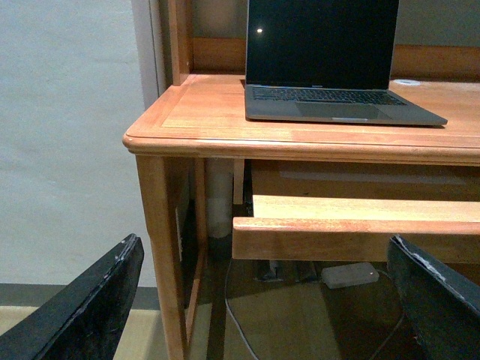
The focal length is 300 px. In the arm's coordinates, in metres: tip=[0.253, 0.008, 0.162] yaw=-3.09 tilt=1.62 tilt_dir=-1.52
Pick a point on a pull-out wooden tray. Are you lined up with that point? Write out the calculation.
Pull-out wooden tray: at (319, 210)
Spot straight below the gripper: below the picture
Error right in the picture ≈ 0.098 m
Error up in the picture ≈ 0.248 m
Picture right, in the arm's axes = (cos(yaw), sin(yaw)) = (cos(-3.09), sin(-3.09)) = (-0.999, -0.052)
Picture up, in the arm's axes = (-sin(yaw), cos(yaw)) = (0.052, -0.999)
Move = error right × picture right + error up × picture up = 0.098 × (-0.999, -0.052) + 0.248 × (0.052, -0.999) = (-0.085, -0.253) m
Goal = tip + move = (0.253, 0.008) + (-0.085, -0.253) = (0.168, -0.245) m
Distance to move = √((-0.085)² + (-0.253)²) = 0.267 m
Lined up (within 0.02 m)? 0.267 ≥ 0.02, so no
